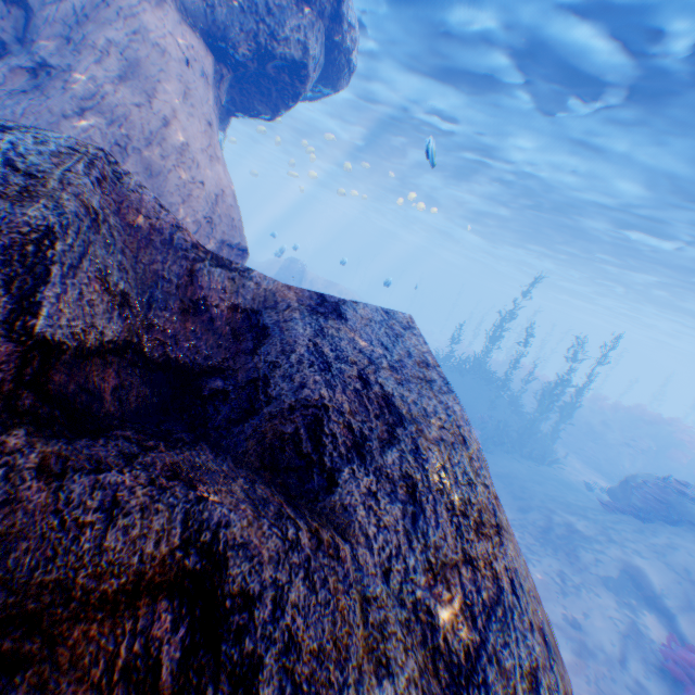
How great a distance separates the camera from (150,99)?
5469 millimetres

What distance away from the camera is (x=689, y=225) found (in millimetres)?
15203

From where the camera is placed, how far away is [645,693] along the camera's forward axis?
693 cm

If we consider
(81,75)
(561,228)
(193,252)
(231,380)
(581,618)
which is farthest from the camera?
(561,228)

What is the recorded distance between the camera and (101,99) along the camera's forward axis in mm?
5039

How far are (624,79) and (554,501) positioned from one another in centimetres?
1361

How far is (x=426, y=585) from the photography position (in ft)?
5.11

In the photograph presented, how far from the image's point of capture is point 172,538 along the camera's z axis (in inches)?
52.0

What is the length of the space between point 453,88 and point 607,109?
521 centimetres

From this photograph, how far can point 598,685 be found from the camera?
6.98m

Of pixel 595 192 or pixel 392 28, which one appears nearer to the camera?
pixel 392 28

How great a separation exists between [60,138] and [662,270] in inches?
1178

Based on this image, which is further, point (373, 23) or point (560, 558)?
point (373, 23)

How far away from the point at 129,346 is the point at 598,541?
13.8 metres

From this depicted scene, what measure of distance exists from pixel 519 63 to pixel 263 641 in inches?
559

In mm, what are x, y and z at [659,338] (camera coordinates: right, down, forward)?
(44669, -1321, 49719)

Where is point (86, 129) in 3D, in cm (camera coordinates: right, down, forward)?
(-366, -305, 487)

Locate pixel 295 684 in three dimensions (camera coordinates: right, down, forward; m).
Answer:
(-0.17, 1.14, 1.18)

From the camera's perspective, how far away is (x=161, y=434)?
1900 mm

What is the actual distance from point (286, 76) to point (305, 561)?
9.07m

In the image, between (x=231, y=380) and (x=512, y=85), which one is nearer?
(x=231, y=380)

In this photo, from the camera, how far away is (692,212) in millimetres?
14078

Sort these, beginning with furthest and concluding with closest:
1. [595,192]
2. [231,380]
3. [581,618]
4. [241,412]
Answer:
[595,192] > [581,618] > [231,380] > [241,412]
